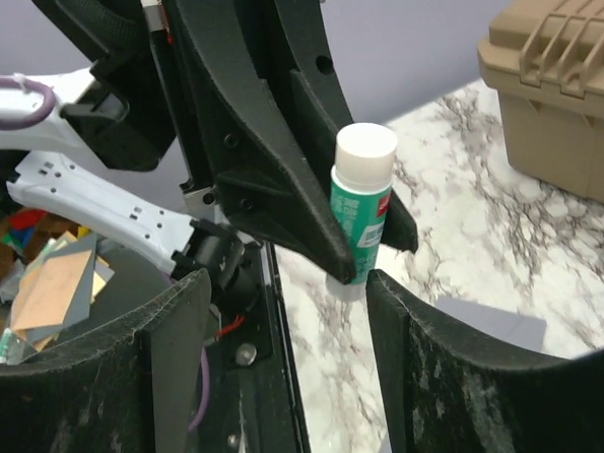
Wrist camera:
Compared with the spot at pixel column 43, row 369, is the spot at pixel column 261, row 323 closer to the camera? Yes or no? -> no
Is the distance from the camera to the spot at pixel column 309, row 103 greater than the distance to the spot at pixel column 352, row 361? Yes or no? -> no
Which is closer: the spot at pixel column 358, row 398, the spot at pixel column 29, row 219? -> spot at pixel column 358, row 398
How far away does the spot at pixel column 156, row 272 sit from the point where this was shot? Give it in metres. Number only. -> 0.698
Give an estimate of the distance between the spot at pixel column 309, row 103 and the spot at pixel column 29, row 219. Give it in metres. Number only. -> 2.674
